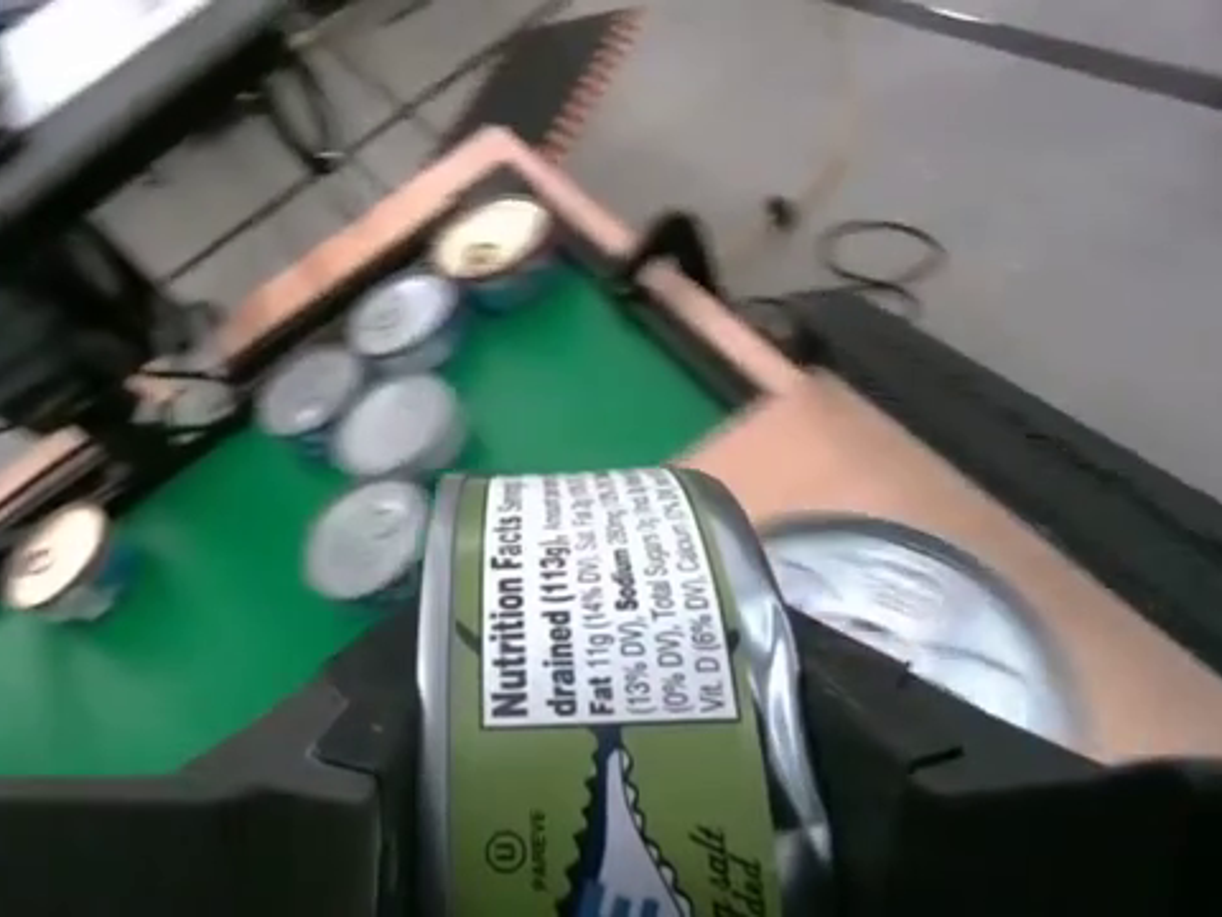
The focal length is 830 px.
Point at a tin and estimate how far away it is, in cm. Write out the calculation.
Pixel: (607, 650)
Endpoints: (421, 697), (795, 690)
Size in pixels = √((795 - 421)² + (697 - 690)²) = 374 px
True size ≈ 3.3 cm
Distance from the camera = focal length · true size / size in pixels = 830 · 3.3 / 374 = 7.3 cm
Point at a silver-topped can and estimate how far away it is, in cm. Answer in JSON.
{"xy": [403, 329], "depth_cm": 59.2}
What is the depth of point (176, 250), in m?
2.215
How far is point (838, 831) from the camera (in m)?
0.068
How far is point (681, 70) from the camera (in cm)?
211.0
